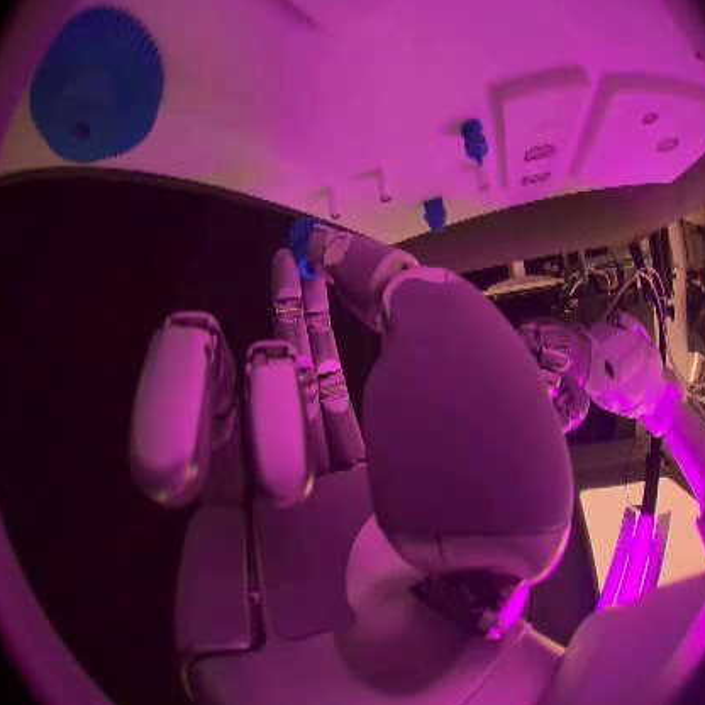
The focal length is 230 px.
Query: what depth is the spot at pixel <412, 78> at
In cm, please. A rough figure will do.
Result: 7 cm.
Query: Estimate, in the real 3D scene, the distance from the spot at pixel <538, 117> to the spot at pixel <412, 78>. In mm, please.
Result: 75 mm.
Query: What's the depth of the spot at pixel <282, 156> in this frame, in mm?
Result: 113 mm.
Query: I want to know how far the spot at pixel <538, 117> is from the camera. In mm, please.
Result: 71 mm.
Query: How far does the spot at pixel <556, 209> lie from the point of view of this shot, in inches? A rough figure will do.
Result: 7 in.
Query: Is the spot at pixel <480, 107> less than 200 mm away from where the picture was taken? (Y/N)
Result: Y.
